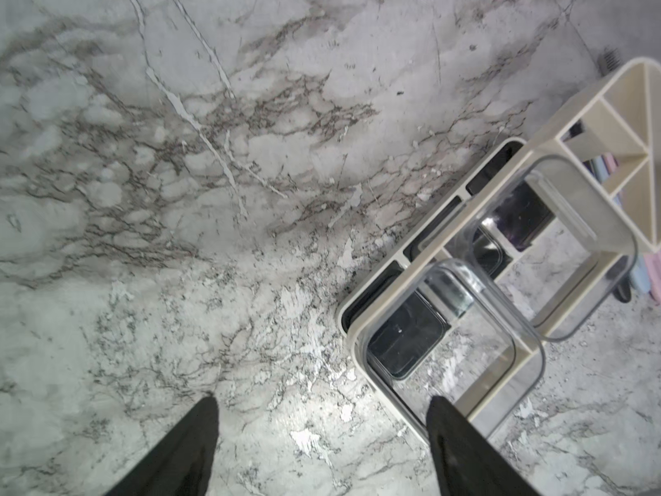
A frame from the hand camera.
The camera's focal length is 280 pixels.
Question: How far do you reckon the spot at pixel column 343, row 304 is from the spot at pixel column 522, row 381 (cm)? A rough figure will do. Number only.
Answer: 13

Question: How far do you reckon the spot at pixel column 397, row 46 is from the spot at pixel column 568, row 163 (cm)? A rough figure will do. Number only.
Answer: 19

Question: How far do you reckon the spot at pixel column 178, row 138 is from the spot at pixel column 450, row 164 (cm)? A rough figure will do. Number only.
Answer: 25

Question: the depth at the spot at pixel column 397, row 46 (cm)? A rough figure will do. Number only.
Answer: 27

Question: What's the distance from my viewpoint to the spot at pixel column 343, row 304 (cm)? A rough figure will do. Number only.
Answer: 24

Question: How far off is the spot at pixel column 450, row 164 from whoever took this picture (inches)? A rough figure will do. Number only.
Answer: 10

